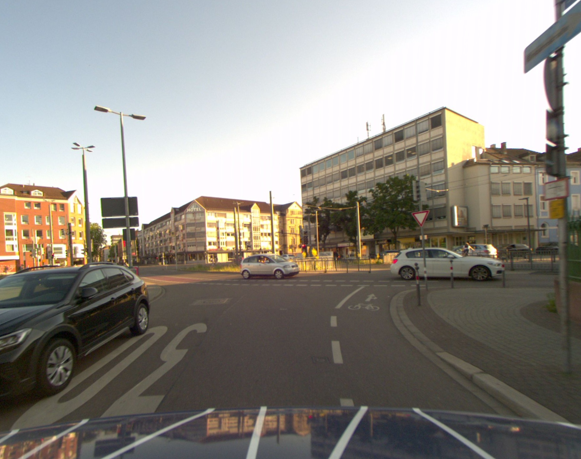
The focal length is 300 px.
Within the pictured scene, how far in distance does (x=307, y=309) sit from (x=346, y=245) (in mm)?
45640

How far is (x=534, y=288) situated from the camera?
35.8 ft

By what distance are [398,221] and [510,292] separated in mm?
29955

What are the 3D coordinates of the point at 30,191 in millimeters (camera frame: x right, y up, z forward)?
(-58625, 8600, 62999)

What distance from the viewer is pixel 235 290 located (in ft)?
45.1

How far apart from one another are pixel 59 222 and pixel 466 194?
8104 centimetres

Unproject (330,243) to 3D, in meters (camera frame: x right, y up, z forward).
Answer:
(7.15, -2.83, 55.74)

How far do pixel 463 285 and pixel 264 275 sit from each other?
34.2 feet

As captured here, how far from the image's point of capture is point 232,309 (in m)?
8.60

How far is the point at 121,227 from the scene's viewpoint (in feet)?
46.2

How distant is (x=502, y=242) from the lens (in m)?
43.4

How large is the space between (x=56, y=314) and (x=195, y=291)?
11.1 meters

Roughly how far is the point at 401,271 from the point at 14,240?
78103 mm

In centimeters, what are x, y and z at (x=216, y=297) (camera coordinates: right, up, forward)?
(-299, -273, 1142)

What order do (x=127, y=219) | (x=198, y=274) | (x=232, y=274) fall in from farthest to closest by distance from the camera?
(x=198, y=274) → (x=232, y=274) → (x=127, y=219)

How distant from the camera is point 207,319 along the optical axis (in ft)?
23.8

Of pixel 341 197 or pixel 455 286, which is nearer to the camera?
pixel 455 286

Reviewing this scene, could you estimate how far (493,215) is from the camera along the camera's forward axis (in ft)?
142

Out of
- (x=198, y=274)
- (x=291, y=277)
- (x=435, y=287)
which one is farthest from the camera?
(x=198, y=274)

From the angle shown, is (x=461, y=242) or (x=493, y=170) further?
(x=493, y=170)

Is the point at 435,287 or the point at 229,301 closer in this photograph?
the point at 229,301

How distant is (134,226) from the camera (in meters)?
14.2

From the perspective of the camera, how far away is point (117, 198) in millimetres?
14124
